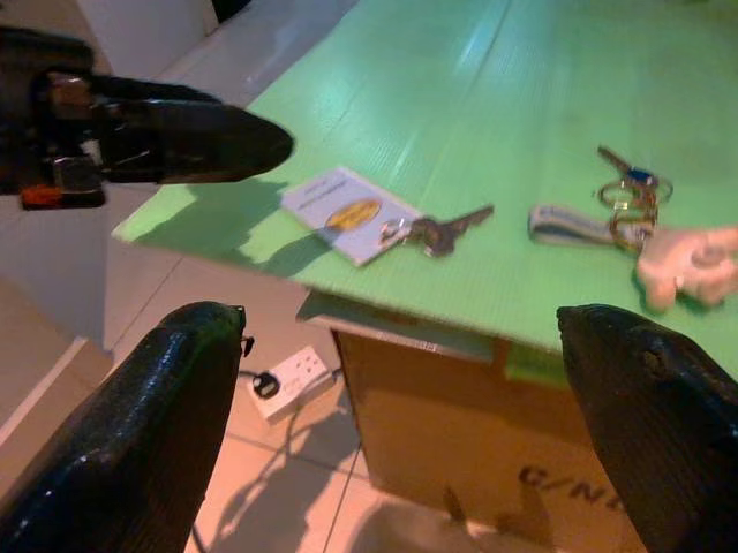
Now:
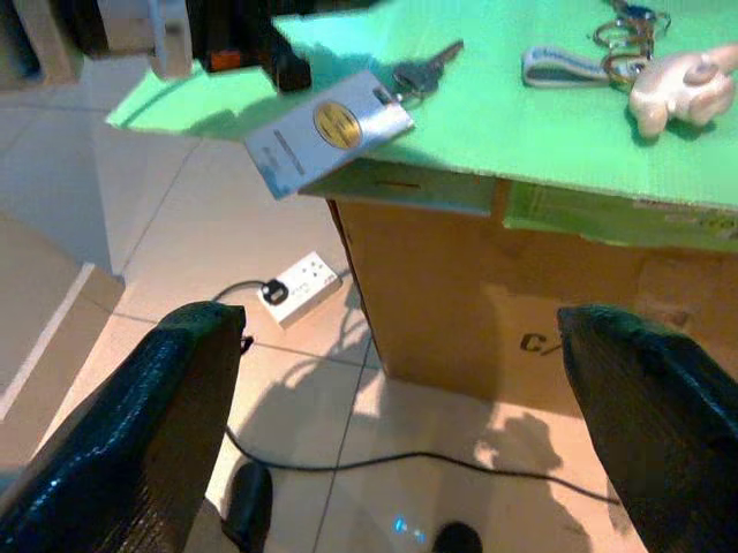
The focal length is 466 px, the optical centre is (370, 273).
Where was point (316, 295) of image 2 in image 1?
[308, 392]
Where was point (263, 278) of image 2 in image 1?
[255, 369]
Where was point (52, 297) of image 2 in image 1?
[36, 371]
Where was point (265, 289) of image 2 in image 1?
[257, 382]
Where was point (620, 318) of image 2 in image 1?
on the gripper
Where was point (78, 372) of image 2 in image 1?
hidden
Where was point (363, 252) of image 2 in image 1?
[358, 368]
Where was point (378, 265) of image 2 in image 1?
[373, 382]
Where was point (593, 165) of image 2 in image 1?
hidden
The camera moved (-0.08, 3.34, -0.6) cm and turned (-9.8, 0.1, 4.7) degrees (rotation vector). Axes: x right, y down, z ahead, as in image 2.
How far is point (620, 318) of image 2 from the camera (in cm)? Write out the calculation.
Same point in image 1: it moves with the camera, so can't triangulate
Depth ≈ 8.2 cm
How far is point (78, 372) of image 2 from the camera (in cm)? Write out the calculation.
Same point in image 1: hidden, so can't triangulate
Depth ≈ 84.1 cm
